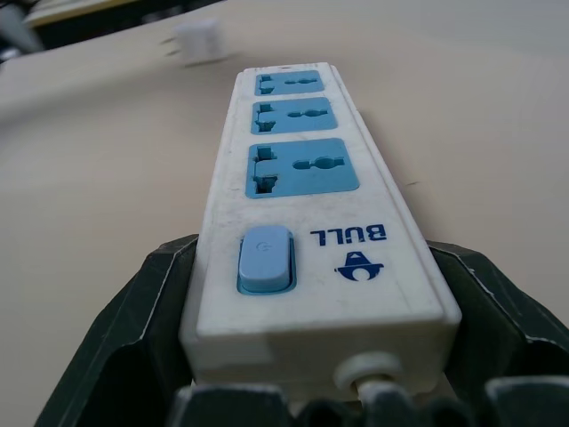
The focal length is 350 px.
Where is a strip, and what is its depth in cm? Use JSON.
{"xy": [302, 214], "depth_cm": 8.8}
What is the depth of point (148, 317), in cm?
6.1
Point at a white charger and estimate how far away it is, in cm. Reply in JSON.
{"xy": [197, 42], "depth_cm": 33.6}
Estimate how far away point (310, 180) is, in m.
0.101
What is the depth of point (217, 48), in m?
0.344
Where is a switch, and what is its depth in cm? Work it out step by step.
Position in the image: (264, 258)
Endpoints: (238, 259), (294, 259)
Apparent span = 294 - 238 = 56 px
Actual span ≈ 1.2 cm
Distance = focal length × actual span / apparent span = 350 × 1.2 / 56 = 7.5 cm
